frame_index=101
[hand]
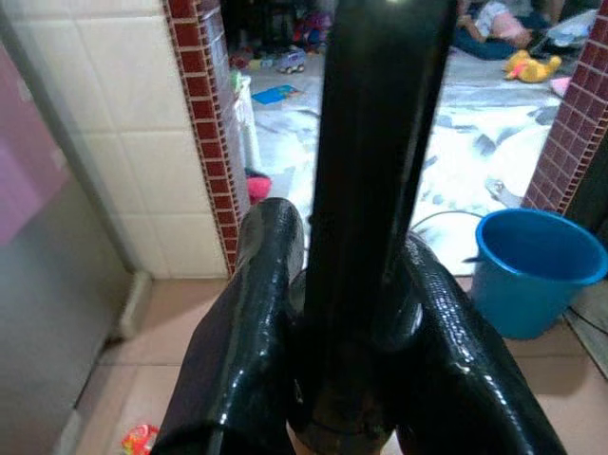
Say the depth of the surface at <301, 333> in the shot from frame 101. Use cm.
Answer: 6.1 cm or so.
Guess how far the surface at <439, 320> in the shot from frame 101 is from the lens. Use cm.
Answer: Roughly 6.1 cm.
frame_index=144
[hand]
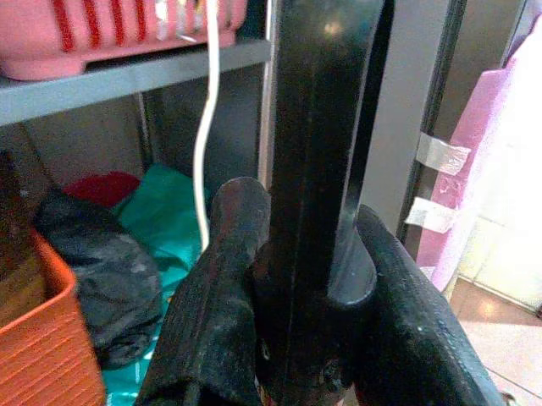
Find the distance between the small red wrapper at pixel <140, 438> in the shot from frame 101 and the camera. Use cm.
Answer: 81.9 cm.
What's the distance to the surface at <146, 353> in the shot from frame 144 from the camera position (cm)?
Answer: Its depth is about 51.7 cm.
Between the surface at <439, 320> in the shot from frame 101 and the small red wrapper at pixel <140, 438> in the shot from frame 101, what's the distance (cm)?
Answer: My estimate is 94.9 cm.
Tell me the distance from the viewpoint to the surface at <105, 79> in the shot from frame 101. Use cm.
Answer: Estimated at 77.4 cm.
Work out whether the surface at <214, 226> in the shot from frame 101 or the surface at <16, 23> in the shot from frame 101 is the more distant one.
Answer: Looks like the surface at <214, 226> in the shot from frame 101.
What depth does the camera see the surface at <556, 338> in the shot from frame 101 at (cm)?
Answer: Maybe 96.6 cm.
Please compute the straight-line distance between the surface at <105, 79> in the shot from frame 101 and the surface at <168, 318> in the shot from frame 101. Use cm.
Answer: ~61.4 cm
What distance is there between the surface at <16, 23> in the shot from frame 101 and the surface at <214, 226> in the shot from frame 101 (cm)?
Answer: It comes to 56.6 cm.
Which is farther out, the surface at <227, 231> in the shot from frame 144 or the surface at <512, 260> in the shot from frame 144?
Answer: The surface at <512, 260> in the shot from frame 144, I'd say.
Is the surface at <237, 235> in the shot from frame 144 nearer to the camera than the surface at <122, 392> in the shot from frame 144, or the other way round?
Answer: the surface at <237, 235> in the shot from frame 144
